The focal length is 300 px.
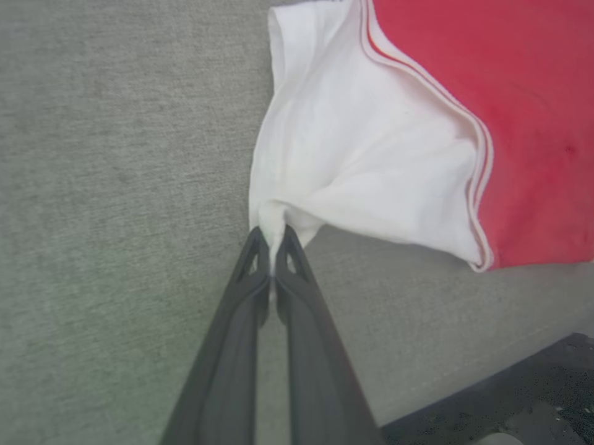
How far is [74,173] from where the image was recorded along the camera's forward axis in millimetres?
111

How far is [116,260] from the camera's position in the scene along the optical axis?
11.0cm

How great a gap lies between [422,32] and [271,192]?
0.419 feet

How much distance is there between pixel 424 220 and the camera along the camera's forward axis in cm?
13.3

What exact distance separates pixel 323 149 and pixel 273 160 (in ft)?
0.078

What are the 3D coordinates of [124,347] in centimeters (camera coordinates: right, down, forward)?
(-6.2, 4.5, 10.6)

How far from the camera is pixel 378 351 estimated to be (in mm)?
134

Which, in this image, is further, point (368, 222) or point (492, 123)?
point (492, 123)

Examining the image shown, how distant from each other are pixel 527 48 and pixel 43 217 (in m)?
0.280

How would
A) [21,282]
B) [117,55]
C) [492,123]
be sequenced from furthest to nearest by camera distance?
[492,123] > [117,55] > [21,282]

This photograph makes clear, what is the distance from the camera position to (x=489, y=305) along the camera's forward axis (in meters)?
0.156

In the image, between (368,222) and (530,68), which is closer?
(368,222)

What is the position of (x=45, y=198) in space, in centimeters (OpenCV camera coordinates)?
(-9.4, -0.9, 10.7)

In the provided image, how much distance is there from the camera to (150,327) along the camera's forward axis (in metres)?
0.109

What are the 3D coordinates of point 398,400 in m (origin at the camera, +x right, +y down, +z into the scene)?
(0.045, 0.079, 0.135)

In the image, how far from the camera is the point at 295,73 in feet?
0.422

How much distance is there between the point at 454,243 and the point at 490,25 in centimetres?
14.7

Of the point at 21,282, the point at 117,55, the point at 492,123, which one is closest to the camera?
the point at 21,282

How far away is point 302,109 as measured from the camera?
136 mm

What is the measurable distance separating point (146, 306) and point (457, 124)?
0.539 feet

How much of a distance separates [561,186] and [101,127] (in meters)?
0.238

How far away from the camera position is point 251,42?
141 millimetres

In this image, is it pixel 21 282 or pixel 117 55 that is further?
pixel 117 55
